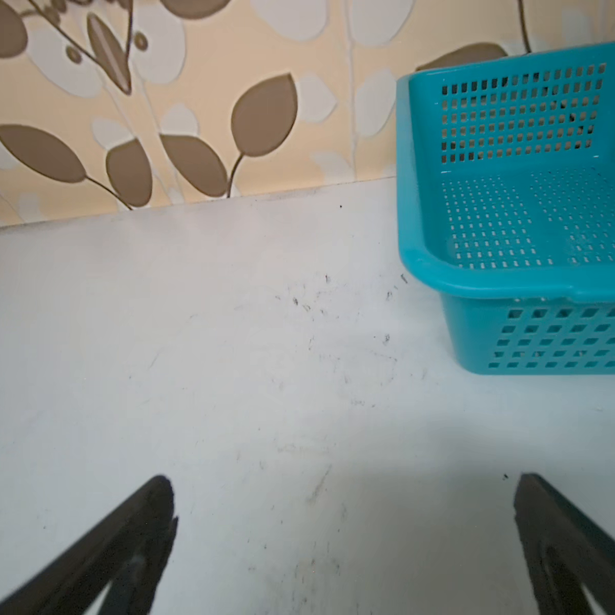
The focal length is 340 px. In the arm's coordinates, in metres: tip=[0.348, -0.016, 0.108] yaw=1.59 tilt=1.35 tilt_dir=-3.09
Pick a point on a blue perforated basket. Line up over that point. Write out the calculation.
Blue perforated basket: at (426, 265)
Spot straight below the gripper: (370, 600)
Gap right in the image ≈ 0.043 m
Gap up in the image ≈ 0.099 m
Image right, in the arm's axes = (cos(yaw), sin(yaw)) = (cos(1.59), sin(1.59)) = (-0.019, 1.000)
Image up, in the arm's axes = (-sin(yaw), cos(yaw)) = (-1.000, -0.019)
Move = gap right × image right + gap up × image up = 0.043 × (-0.019, 1.000) + 0.099 × (-1.000, -0.019) = (-0.100, 0.041) m
New position = tip + move = (0.348, -0.016) + (-0.100, 0.041) = (0.248, 0.025) m
Length of the move = √((-0.100)² + 0.041²) = 0.108 m
Lined up to begin with (within 0.02 m)? 0.108 ≥ 0.02, so no
